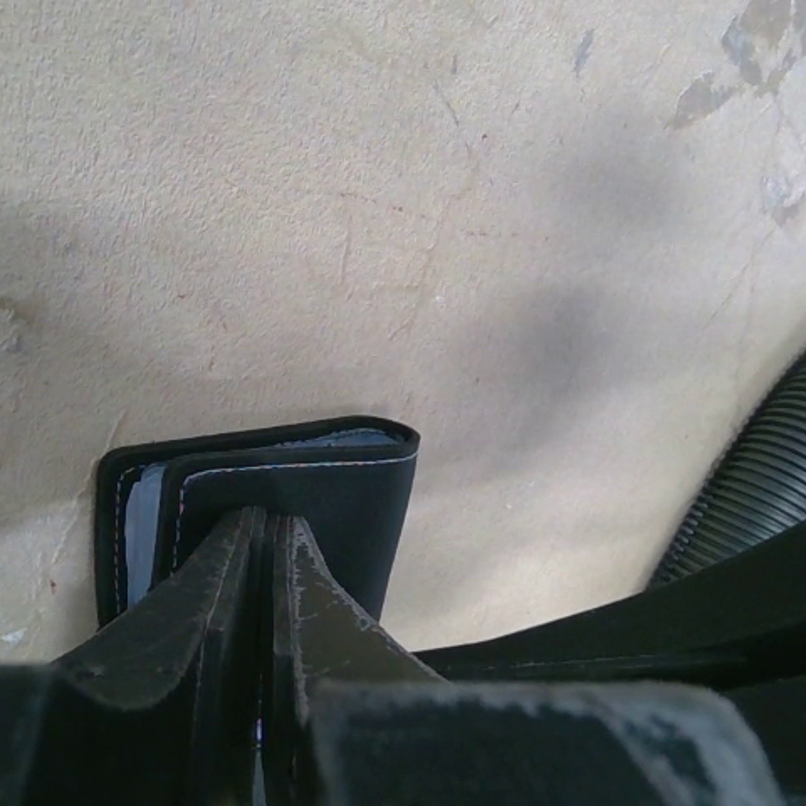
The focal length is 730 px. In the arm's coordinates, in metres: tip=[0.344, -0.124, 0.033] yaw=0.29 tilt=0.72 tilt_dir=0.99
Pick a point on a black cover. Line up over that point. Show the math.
Black cover: at (334, 486)
Where the gripper would land: (206, 474)
Gap right in the image ≈ 0.025 m
Gap up in the image ≈ -0.003 m
Image right, in the arm's axes = (cos(yaw), sin(yaw)) = (cos(0.29), sin(0.29)) = (0.958, 0.286)
Image up, in the arm's axes = (-sin(yaw), cos(yaw)) = (-0.286, 0.958)
Move = gap right × image right + gap up × image up = 0.025 × (0.958, 0.286) + (-0.003) × (-0.286, 0.958) = (0.025, 0.004) m
Goal = tip + move = (0.344, -0.124) + (0.025, 0.004) = (0.369, -0.120) m
Distance to move = √(0.025² + 0.004²) = 0.025 m
Already lined up (within 0.02 m)? 0.025 ≥ 0.02, so no
